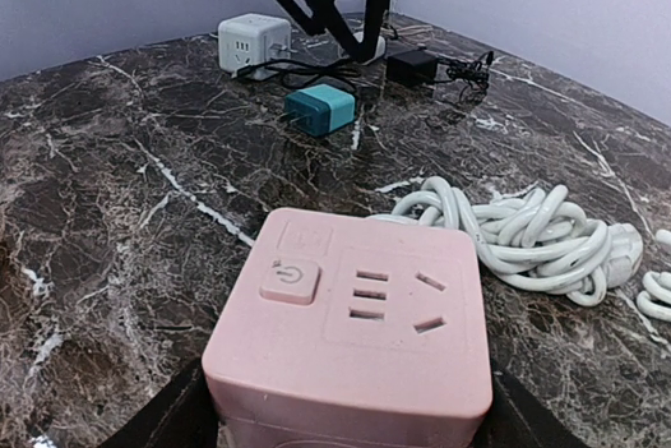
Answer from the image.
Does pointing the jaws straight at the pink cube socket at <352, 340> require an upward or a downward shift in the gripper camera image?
up

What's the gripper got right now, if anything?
the pink cube socket, it looks like

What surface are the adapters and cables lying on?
a dark marbled surface with pale veins

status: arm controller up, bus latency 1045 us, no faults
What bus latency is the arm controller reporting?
The bus latency is 1045 us.

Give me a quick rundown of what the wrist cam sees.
A pink cube-shaped power socket is up close in front, on a dark marbled surface with white veins. Behind it are a bundled white cable, a teal plug adapter, a white cube socket and some black adapters and cords. Pale walls are visible at the back.

